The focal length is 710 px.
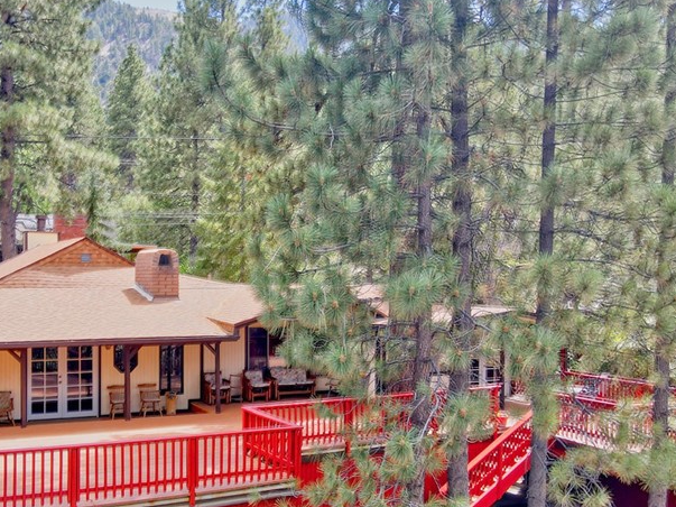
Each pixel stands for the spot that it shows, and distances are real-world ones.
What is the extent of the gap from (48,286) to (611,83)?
13260mm

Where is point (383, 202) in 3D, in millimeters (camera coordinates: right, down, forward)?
(513, -585, 8329)

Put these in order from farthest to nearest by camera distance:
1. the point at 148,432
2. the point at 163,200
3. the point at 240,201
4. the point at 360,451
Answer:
the point at 163,200 → the point at 240,201 → the point at 148,432 → the point at 360,451

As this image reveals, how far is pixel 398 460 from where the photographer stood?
797 cm

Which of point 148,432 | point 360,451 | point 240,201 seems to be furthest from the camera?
point 240,201

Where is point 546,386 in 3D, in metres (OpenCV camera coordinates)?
(2.33, 1.51, 8.29)

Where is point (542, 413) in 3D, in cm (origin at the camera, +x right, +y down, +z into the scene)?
(228, 181, 827)

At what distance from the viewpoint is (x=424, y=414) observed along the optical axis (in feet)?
28.4

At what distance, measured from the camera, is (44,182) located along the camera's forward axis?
21717mm

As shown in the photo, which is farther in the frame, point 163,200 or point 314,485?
point 163,200

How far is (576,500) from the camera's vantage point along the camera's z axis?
9338 mm

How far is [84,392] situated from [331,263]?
6722 millimetres

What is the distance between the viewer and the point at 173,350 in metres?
14.1

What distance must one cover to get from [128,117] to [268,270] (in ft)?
116

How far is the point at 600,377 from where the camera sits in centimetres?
1028

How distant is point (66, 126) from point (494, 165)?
16594mm

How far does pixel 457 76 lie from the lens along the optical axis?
335 inches

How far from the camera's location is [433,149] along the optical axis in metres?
7.90

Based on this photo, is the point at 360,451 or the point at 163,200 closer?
the point at 360,451

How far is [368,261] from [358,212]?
2.25ft

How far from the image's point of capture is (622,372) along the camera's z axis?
9318 mm

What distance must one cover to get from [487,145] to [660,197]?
2211 millimetres
